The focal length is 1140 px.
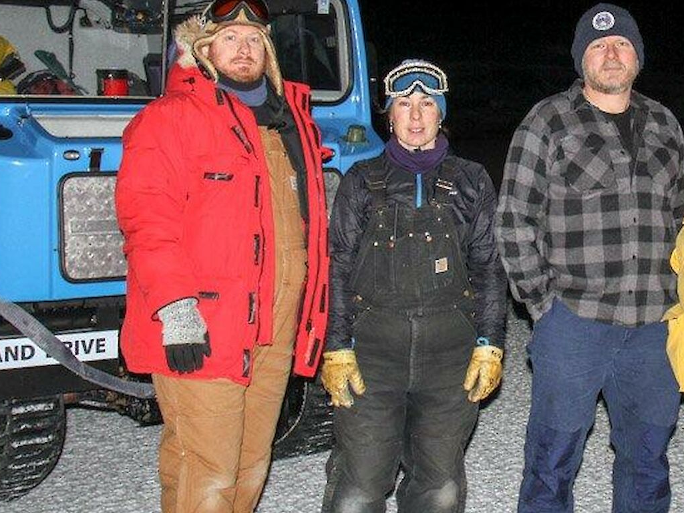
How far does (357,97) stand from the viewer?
5961 millimetres

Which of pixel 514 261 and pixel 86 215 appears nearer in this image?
pixel 514 261

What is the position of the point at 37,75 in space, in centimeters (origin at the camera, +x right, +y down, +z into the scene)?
(-141, -85, 552)

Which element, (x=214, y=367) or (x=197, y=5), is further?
(x=197, y=5)

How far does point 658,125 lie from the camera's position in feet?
12.4

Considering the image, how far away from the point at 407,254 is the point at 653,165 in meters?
0.87

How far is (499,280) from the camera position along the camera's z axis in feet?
12.5

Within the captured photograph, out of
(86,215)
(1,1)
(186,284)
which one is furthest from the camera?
(1,1)

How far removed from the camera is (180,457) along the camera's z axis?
3.71m

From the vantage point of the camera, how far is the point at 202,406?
3.55m

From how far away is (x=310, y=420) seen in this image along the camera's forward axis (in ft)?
17.1

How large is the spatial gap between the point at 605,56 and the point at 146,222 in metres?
1.57

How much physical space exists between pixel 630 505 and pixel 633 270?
2.75 feet

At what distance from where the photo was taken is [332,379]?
3.72 m

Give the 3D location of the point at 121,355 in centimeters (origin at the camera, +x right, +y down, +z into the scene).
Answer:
(-86, 39, 459)

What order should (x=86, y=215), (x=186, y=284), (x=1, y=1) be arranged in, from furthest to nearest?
(x=1, y=1)
(x=86, y=215)
(x=186, y=284)

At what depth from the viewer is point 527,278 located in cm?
372

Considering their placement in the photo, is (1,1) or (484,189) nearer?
(484,189)

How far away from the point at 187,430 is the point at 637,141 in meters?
1.72

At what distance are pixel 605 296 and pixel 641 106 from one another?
2.20ft

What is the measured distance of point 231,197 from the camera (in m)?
3.44

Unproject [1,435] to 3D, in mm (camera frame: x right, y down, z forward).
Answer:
(-1347, 713, 4712)

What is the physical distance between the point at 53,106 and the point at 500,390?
2993mm
